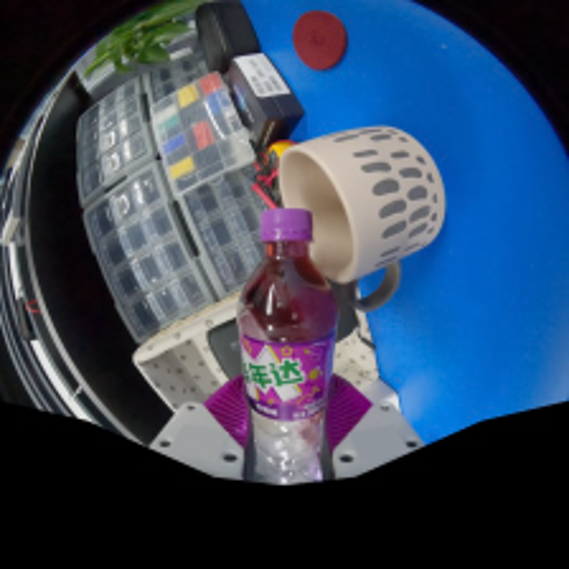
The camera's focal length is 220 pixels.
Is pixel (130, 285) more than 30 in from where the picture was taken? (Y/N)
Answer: N
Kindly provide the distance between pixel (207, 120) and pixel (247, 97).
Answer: around 2.9 in
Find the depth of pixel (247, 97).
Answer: around 8.2 in
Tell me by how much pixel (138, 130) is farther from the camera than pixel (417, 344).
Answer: around 1.3 in
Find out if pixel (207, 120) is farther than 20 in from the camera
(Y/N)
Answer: N
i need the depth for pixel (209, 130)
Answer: around 9.8 in
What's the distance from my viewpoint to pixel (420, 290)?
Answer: around 7.4 in
